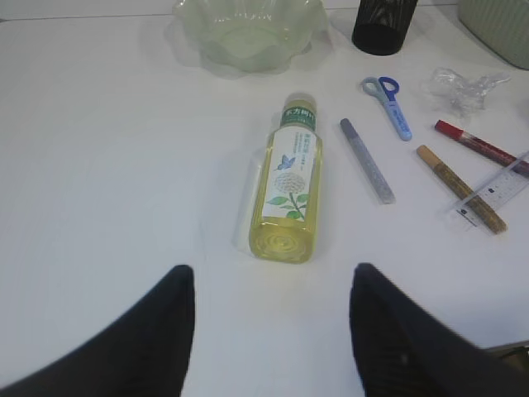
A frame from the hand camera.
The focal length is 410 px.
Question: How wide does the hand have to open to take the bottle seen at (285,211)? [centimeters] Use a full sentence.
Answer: For the bottle seen at (285,211), the width is 5.7 centimeters.

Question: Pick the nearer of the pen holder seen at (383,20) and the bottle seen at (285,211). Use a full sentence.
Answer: Of the pen holder seen at (383,20) and the bottle seen at (285,211), the lower depth value goes to the bottle.

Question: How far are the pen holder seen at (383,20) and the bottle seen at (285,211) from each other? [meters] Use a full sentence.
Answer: The straight-line distance between the pen holder seen at (383,20) and the bottle seen at (285,211) is 0.377 meters.

